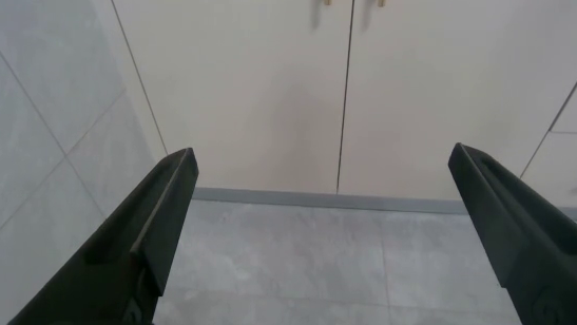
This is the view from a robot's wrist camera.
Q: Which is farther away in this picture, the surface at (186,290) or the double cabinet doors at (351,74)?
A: The surface at (186,290)
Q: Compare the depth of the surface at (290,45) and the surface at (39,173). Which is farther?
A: The surface at (290,45)
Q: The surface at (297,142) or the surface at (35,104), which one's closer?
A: The surface at (35,104)
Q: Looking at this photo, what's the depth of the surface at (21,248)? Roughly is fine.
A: About 473 mm
